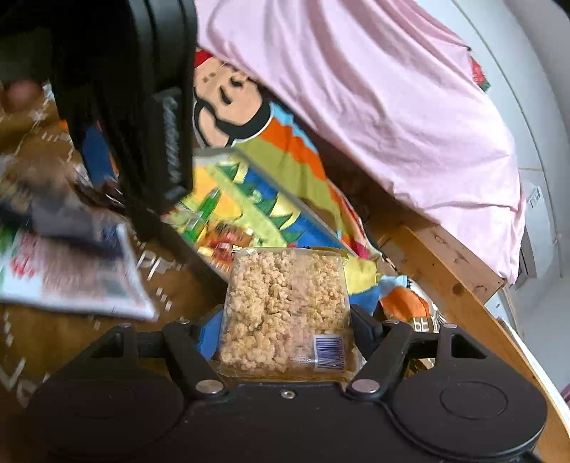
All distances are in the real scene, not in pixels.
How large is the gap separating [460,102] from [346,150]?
1.272 ft

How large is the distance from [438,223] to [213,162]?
1.854 feet

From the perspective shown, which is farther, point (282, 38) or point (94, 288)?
point (282, 38)

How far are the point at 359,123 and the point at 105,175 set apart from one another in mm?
600

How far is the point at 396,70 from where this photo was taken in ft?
1.846

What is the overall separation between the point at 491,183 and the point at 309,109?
563mm

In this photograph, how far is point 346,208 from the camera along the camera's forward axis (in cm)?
59.9

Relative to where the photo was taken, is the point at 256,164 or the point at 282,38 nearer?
the point at 256,164

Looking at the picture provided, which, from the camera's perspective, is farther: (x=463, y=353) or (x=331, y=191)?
(x=331, y=191)

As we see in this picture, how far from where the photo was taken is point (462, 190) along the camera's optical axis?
23.77 inches

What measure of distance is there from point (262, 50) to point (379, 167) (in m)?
0.442

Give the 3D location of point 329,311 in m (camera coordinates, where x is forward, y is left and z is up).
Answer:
(0.133, -0.021, -0.034)

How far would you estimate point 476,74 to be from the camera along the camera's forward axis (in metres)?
0.824

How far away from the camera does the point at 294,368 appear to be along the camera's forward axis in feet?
0.358

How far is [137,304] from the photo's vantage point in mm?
175

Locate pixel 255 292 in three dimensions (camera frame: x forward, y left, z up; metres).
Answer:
(0.142, 0.017, -0.025)

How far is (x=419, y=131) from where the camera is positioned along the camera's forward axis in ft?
1.886

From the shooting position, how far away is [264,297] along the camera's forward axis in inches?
5.49

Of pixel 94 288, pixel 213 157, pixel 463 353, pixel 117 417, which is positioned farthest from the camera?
pixel 213 157

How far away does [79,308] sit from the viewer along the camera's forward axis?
0.126m

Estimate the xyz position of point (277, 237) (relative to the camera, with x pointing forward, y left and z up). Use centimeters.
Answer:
(41.0, 1.5, 1.3)

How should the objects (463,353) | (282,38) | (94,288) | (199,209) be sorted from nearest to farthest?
1. (463,353)
2. (94,288)
3. (199,209)
4. (282,38)

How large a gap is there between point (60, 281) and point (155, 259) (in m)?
0.114
